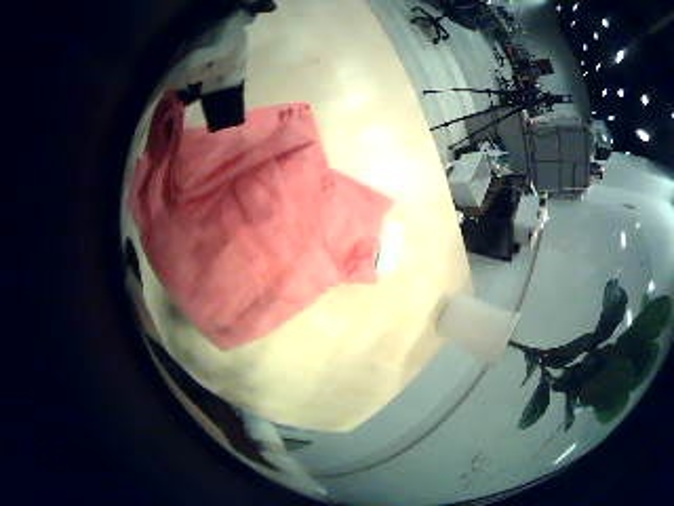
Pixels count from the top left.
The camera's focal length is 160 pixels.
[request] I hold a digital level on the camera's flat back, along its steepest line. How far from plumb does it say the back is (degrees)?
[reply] Approx. 67 degrees
